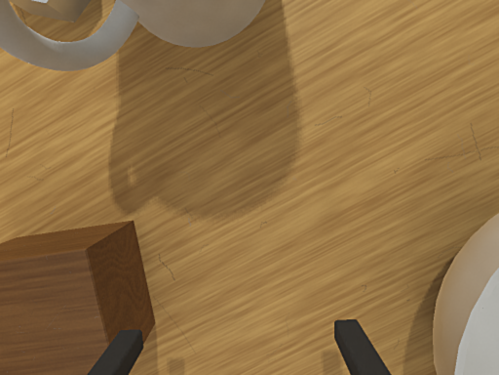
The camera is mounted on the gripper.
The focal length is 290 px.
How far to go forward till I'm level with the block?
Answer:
0.007 metres
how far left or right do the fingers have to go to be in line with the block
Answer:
0.069 metres to the left
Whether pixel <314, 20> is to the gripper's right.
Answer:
yes
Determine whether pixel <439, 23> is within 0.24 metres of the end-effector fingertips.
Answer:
yes
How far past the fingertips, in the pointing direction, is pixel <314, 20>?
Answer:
0.048 metres
